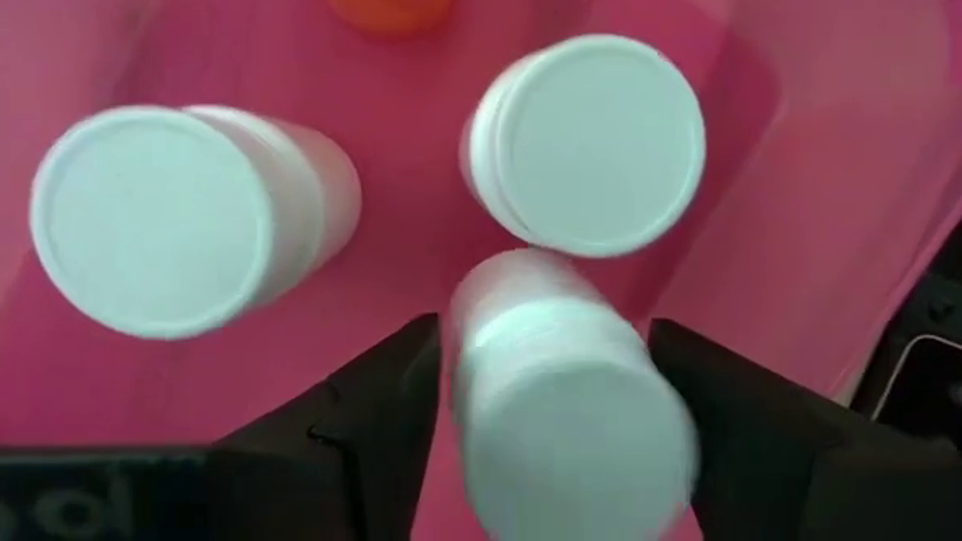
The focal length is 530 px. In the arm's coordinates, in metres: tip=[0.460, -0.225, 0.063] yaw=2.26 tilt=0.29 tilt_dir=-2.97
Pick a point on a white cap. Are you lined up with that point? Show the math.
White cap: at (601, 120)
Going straight down, the gripper lands at: (554, 346)
Gap right in the picture ≈ 0.003 m
Gap up in the picture ≈ 0.043 m
Picture right, in the arm's axes = (cos(yaw), sin(yaw)) = (cos(2.26), sin(2.26)) = (-0.636, 0.772)
Picture up, in the arm's axes = (-sin(yaw), cos(yaw)) = (-0.772, -0.636)
Move = gap right × picture right + gap up × picture up = 0.003 × (-0.636, 0.772) + 0.043 × (-0.772, -0.636) = (-0.035, -0.025) m
Goal = tip + move = (0.460, -0.225) + (-0.035, -0.025) = (0.425, -0.250) m
Distance to move = √((-0.035)² + (-0.025)²) = 0.043 m
Lined up (within 0.02 m)? 0.043 ≥ 0.02, so no
